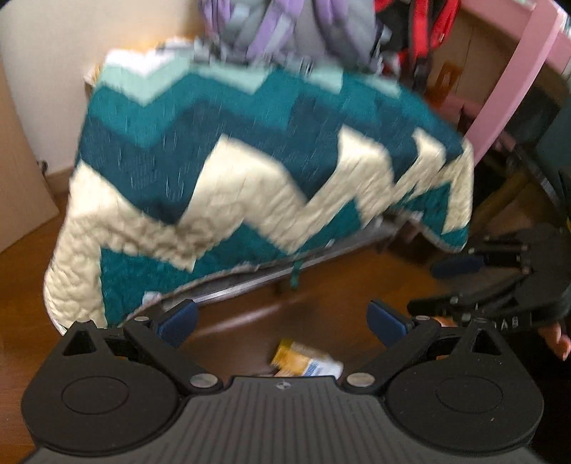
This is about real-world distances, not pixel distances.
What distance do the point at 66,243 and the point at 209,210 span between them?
0.469ft

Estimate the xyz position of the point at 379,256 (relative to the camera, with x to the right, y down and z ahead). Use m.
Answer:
(0.257, 0.048, 0.686)

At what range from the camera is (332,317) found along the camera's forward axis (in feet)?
1.869

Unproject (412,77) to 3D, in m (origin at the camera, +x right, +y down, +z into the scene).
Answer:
(0.273, -0.339, 0.444)

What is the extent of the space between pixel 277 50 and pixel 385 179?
279 millimetres

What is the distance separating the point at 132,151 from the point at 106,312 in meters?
0.178

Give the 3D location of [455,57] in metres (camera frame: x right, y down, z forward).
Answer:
(0.612, -0.645, 0.639)

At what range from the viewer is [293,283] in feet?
1.631

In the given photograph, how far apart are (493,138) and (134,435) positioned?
636 millimetres

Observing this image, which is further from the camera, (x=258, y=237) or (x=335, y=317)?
(x=335, y=317)

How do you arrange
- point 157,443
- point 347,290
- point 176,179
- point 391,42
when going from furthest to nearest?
point 347,290 → point 391,42 → point 176,179 → point 157,443

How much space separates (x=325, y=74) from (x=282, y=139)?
0.796 feet

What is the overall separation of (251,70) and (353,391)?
17.26 inches

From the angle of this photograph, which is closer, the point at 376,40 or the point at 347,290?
the point at 376,40

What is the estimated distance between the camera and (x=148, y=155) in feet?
0.734

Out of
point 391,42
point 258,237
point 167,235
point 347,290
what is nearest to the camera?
point 167,235

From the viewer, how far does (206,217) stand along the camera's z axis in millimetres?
240

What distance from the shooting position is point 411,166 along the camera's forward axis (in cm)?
33.3

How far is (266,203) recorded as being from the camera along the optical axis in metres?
0.262

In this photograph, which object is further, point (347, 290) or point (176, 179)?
point (347, 290)

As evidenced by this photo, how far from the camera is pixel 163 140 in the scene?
239 mm

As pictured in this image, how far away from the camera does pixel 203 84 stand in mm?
318

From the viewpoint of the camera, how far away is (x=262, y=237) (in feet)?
0.997
